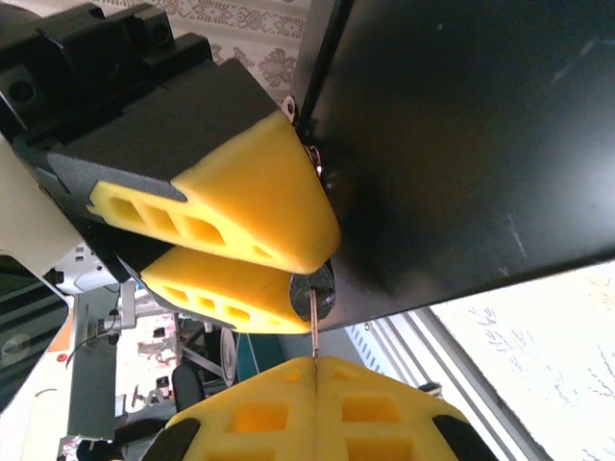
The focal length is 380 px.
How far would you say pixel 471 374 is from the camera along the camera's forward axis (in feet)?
1.057

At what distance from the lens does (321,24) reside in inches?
3.76

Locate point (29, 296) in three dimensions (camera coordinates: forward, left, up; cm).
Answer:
(11.8, 8.9, -2.1)

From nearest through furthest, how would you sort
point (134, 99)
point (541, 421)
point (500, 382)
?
1. point (134, 99)
2. point (541, 421)
3. point (500, 382)

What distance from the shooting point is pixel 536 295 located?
0.870 feet

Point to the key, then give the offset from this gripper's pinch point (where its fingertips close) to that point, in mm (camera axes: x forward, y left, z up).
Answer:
[313,322], offset (16, 0, 9)

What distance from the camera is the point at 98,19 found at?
0.344 ft

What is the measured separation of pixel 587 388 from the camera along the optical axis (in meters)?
0.235

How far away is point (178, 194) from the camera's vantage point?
0.083 meters

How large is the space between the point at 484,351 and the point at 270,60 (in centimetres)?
58.8

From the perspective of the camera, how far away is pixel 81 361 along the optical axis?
79.1cm

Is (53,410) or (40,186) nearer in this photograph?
(40,186)

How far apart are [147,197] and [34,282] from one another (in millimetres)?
64

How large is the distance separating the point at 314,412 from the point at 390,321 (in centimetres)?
38.3

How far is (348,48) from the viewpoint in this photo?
9.2 centimetres

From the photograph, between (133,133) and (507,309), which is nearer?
(133,133)

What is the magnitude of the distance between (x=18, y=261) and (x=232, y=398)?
9.0cm

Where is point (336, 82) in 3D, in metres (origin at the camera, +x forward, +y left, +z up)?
(0.102, -0.007, 0.040)
